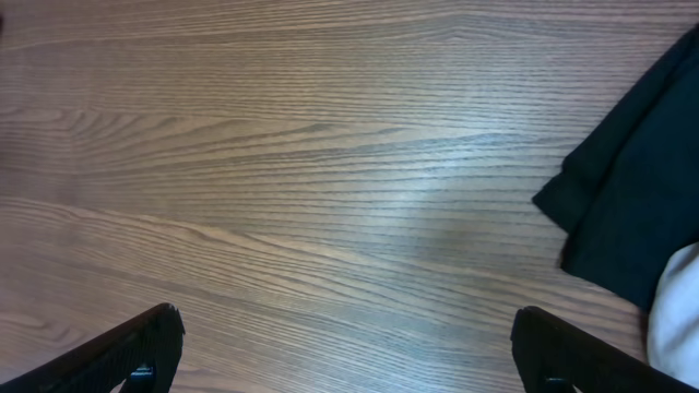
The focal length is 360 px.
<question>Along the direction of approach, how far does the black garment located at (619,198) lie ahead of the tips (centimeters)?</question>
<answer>16.5 cm</answer>
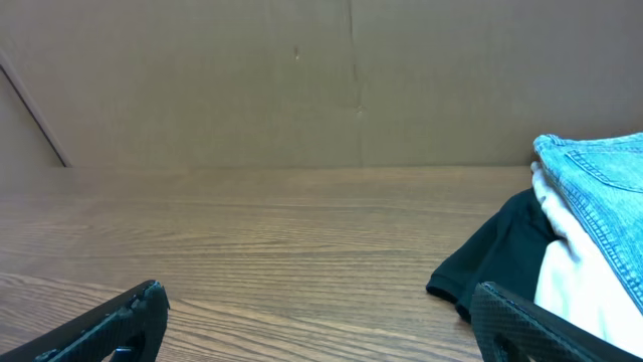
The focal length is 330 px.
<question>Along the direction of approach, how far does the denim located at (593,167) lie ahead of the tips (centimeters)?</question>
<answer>28.0 cm</answer>
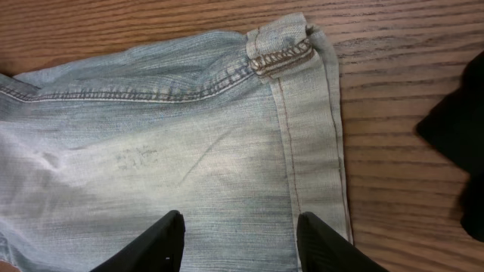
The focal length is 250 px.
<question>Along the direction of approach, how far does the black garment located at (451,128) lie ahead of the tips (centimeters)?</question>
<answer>4.9 cm</answer>
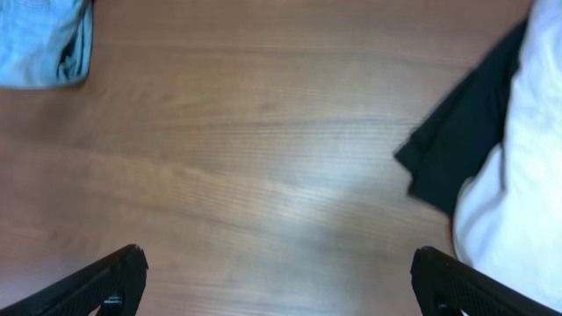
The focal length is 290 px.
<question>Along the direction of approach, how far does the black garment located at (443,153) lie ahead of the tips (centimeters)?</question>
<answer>27.5 cm</answer>
